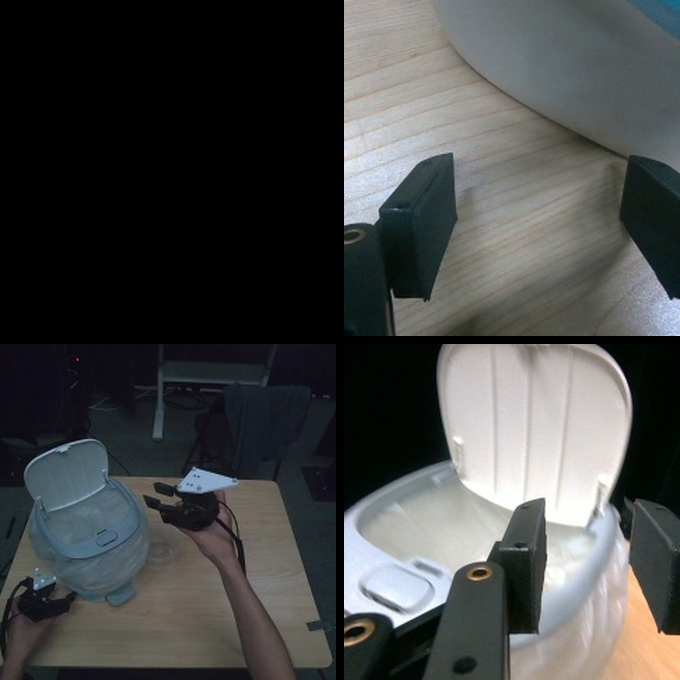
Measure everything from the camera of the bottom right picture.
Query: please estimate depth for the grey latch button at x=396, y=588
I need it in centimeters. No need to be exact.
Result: Around 17 centimeters.
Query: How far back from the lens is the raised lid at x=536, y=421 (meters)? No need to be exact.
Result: Around 0.25 meters.
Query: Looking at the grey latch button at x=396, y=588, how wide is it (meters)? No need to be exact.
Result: Around 0.02 meters.
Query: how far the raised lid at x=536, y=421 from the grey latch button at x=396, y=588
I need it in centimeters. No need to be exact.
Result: Around 16 centimeters.
